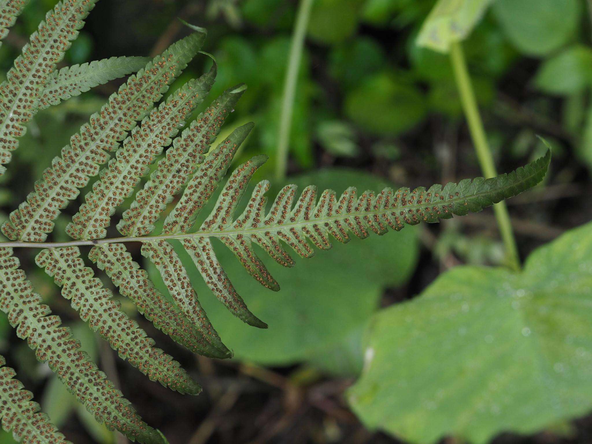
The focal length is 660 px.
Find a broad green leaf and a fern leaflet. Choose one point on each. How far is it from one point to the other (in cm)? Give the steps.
Broad green leaf: pixel (310, 287), depth: about 23.3 cm
Fern leaflet: pixel (111, 319), depth: about 15.4 cm
Offset in the image plane: about 4.9 cm
Depth offset = 23.3 - 15.4 = 7.9 cm
Total distance = sqrt(offset in the image plane^2 + depth offset^2) = sqrt(4.9^2 + 7.9^2) = 9.3 cm
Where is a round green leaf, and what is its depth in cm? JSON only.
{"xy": [385, 105], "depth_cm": 27.4}
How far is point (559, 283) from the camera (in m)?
0.206
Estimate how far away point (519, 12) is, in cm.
25.1
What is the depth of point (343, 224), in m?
0.150
